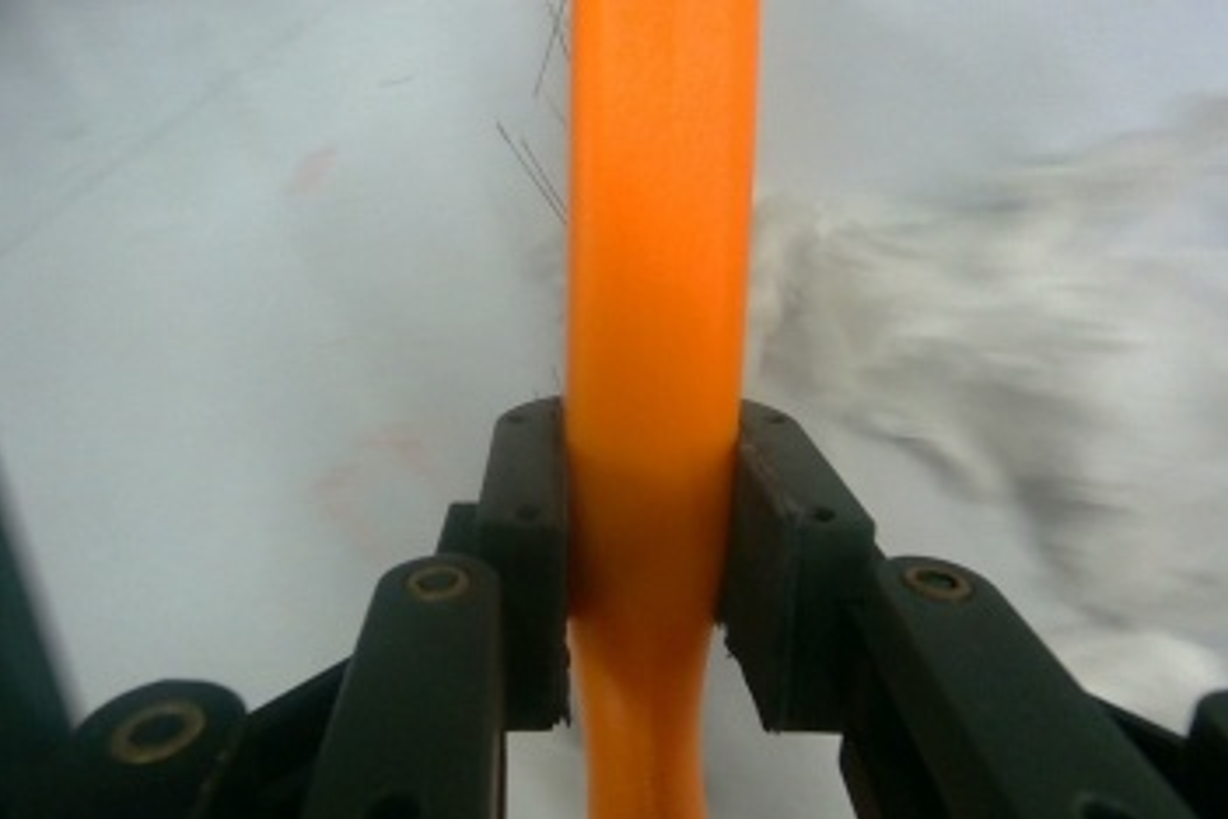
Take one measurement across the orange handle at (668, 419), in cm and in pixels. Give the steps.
Real size ≈ 2.0 cm
Opposite edges: (569, 417), (737, 421)
Size in the image = √((737 − 569)² + (421 − 417)²) = 168 px
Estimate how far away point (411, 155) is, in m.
0.188
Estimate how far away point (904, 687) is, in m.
0.062
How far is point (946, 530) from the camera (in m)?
0.146
